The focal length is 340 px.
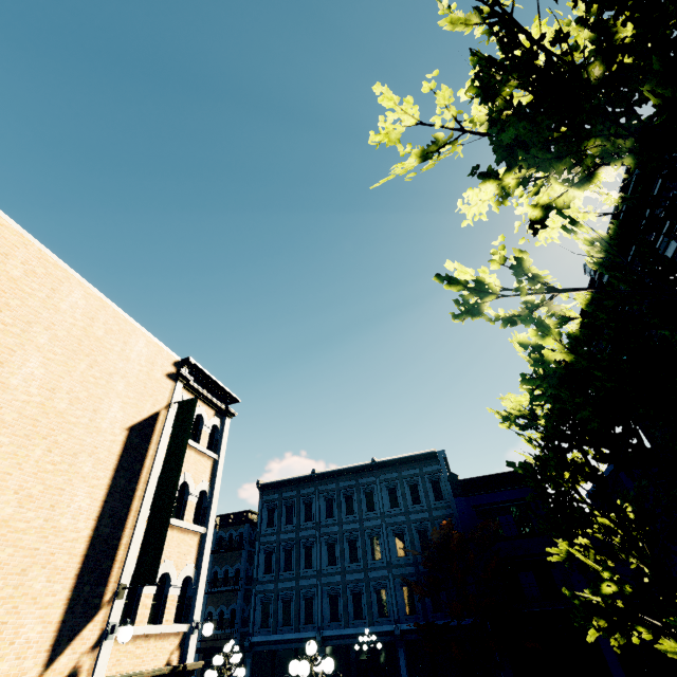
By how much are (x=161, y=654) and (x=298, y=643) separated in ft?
55.1

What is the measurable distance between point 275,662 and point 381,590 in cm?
797

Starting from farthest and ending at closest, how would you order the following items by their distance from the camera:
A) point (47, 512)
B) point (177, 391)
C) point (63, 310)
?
point (177, 391) > point (63, 310) > point (47, 512)

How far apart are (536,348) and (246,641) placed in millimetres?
28103

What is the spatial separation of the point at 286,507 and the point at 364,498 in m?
6.53

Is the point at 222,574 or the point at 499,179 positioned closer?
the point at 499,179

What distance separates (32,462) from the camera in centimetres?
720

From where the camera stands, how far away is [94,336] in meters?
9.40

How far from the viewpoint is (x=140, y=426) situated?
10.0 meters

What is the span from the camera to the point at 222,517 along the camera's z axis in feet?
96.4

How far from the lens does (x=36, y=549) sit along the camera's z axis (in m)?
6.88

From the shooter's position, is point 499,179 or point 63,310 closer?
point 499,179

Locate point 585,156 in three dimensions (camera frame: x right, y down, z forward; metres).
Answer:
(2.67, -1.97, 3.65)

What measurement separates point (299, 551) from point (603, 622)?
19.9m

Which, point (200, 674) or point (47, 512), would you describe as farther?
point (200, 674)

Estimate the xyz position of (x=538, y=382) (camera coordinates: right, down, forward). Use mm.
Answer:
(2061, 451, 3480)

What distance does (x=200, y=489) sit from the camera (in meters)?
11.8

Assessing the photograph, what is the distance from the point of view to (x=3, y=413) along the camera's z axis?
6.96 meters

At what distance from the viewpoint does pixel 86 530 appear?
787 cm

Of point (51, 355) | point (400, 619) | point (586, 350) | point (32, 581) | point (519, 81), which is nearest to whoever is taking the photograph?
point (586, 350)

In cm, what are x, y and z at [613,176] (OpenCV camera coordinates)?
(410, -242, 505)

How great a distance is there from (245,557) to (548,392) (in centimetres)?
3019

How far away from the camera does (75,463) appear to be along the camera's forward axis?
26.3 ft
